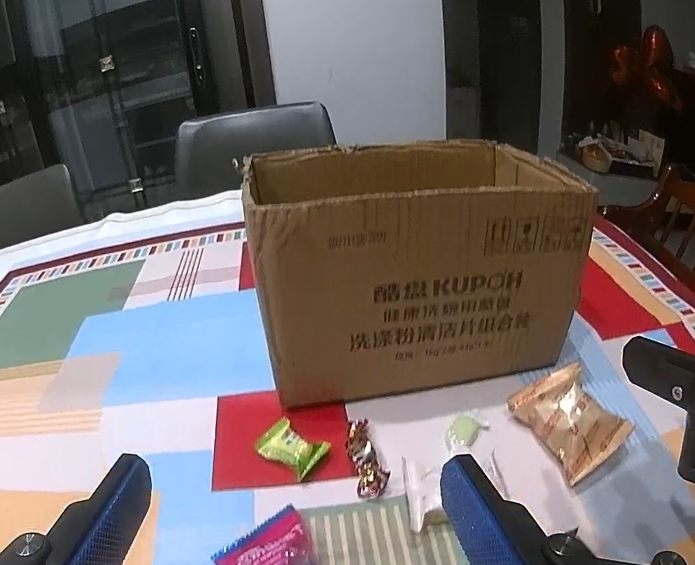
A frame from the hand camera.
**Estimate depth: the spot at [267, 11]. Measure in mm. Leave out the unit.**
1154

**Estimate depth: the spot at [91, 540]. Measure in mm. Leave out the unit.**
62

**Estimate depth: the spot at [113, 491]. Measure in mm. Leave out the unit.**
79

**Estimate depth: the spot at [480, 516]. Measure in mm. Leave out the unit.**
83

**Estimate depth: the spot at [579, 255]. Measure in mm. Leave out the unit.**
266

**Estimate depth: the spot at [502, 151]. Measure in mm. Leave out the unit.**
361

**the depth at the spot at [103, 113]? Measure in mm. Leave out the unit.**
1315

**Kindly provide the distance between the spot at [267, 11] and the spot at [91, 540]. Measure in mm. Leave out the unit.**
1453

